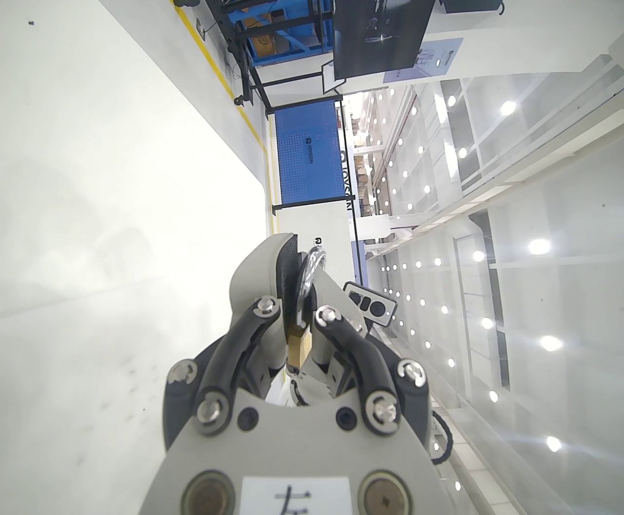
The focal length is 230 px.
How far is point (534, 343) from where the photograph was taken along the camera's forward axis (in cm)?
479.8

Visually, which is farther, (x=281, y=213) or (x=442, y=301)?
(x=442, y=301)

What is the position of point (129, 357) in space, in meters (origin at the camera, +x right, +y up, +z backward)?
(-0.170, -0.097, -0.220)

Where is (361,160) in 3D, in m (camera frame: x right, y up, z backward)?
(1.991, 3.292, -7.815)

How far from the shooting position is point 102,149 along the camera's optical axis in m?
0.201

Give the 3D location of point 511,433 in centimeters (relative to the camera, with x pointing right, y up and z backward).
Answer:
(502.0, -421.8, -507.0)

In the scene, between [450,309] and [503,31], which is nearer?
[503,31]

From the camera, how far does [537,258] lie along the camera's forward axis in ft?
15.816

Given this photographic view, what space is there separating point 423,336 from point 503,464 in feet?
12.526

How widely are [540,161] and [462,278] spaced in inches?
135.71

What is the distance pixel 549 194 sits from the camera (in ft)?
14.927

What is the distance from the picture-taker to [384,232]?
739.0cm

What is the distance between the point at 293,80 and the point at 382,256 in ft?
23.988

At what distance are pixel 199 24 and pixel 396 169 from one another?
7371 millimetres

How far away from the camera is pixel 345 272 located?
3.057 meters

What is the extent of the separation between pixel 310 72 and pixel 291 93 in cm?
40.7

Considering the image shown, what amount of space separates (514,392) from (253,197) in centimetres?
766.4

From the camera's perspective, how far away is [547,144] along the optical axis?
3.999 metres

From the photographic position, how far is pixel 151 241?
0.257m

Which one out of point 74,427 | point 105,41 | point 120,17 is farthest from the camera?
point 120,17

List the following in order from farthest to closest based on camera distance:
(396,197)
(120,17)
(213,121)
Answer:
1. (396,197)
2. (213,121)
3. (120,17)

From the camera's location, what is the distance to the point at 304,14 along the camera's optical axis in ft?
6.411

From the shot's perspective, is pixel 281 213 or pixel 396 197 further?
pixel 396 197
